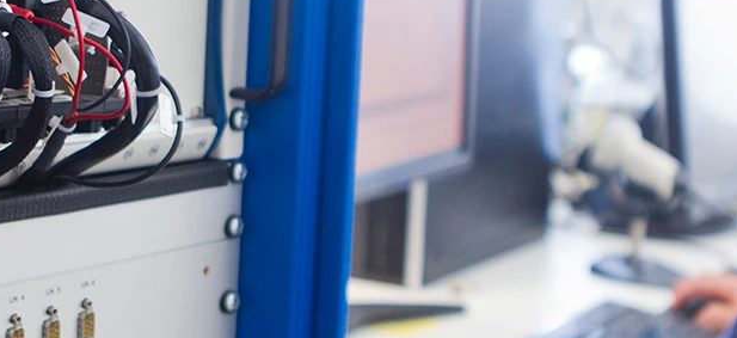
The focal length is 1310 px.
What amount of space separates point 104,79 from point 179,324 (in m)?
0.20

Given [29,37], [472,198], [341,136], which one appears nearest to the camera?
[29,37]

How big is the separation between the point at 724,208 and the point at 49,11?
1.72 m

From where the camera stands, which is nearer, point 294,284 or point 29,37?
point 29,37

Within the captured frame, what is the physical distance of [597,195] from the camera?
6.96ft

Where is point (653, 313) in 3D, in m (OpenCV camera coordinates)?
(0.37, 0.19, 1.72)

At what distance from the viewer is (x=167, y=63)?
86 centimetres

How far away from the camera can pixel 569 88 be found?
7.33 ft

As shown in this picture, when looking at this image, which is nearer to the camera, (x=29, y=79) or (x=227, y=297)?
(x=29, y=79)

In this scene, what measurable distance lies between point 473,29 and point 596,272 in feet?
1.36

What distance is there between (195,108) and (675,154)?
120cm

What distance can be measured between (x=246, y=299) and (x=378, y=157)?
0.69 metres

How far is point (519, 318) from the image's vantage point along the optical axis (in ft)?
5.53

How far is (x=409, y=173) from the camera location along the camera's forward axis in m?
1.65

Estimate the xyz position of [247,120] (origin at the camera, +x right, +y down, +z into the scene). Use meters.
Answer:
(-0.08, -0.03, 0.92)

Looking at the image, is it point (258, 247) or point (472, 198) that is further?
point (472, 198)

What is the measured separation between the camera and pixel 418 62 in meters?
1.68

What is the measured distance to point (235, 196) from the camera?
0.92m

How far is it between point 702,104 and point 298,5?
1264 millimetres

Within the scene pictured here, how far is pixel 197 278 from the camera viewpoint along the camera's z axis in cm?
91

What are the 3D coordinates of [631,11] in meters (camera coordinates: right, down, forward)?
(0.55, -0.33, 2.73)

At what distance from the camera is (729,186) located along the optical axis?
6.97ft

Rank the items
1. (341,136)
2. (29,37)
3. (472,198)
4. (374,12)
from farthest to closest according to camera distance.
(472,198) → (374,12) → (341,136) → (29,37)
